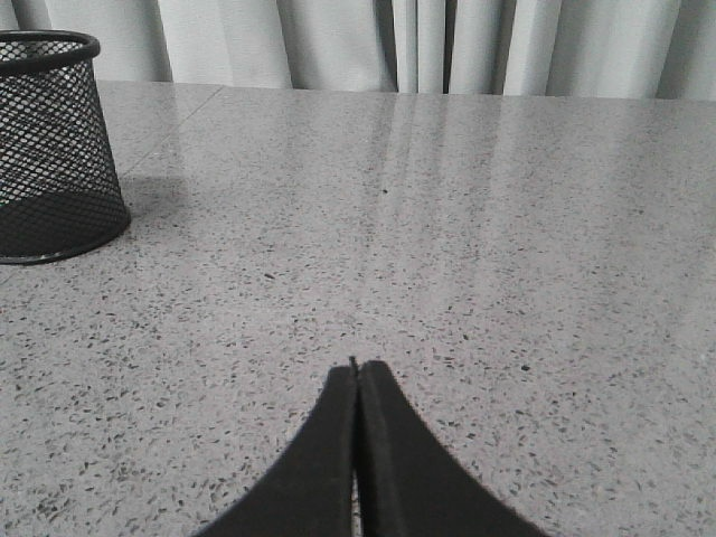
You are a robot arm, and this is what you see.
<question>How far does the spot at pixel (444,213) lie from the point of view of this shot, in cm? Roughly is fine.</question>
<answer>33</answer>
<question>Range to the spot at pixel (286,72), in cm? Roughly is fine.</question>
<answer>58</answer>
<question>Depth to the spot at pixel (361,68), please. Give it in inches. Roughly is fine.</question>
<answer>23</answer>
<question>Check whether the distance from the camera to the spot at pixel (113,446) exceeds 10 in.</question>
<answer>No</answer>
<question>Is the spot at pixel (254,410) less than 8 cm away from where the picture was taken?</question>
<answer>No</answer>
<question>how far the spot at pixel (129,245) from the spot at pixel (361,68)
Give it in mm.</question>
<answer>383</answer>
